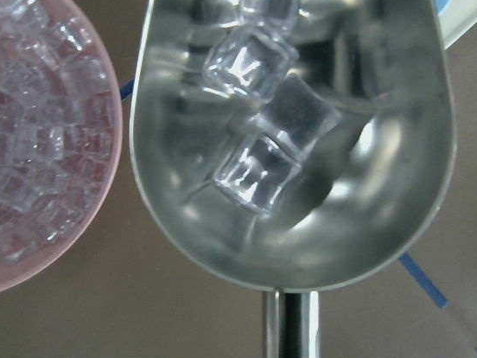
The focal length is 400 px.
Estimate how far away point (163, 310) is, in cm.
33.1
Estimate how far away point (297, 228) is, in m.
0.128
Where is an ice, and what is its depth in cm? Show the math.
Position in the image: (258, 169)
Opposite edges: (237, 199), (277, 145)
Apparent span = sqrt((277 - 237)^2 + (199 - 145)^2) = 67 px
Real span: about 2.3 cm
Distance from the camera = focal length * real span / apparent span = 400 * 2.3 / 67 = 13.7 cm
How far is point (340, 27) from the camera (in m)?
0.147
